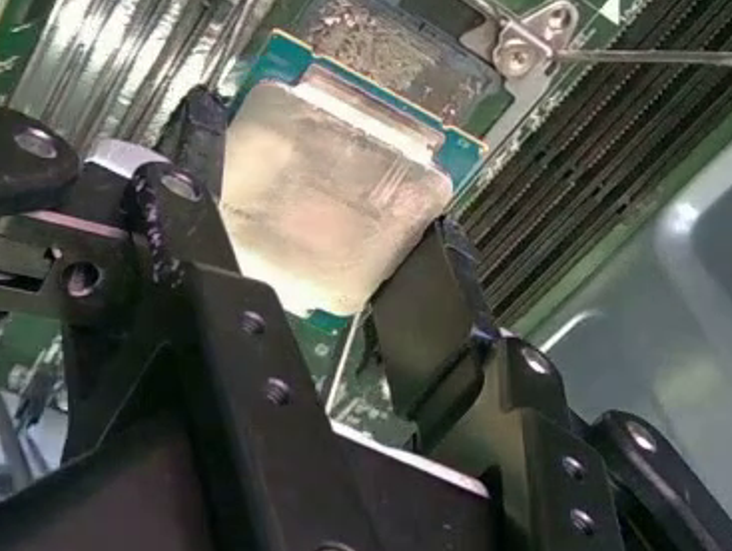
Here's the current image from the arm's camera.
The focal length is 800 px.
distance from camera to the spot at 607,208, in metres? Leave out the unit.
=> 0.229
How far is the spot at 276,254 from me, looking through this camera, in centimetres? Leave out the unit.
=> 15.0
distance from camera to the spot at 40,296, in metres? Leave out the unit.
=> 0.098
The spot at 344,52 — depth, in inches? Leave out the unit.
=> 7.5
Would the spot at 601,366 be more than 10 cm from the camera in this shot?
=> yes
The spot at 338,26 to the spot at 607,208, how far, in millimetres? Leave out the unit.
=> 93
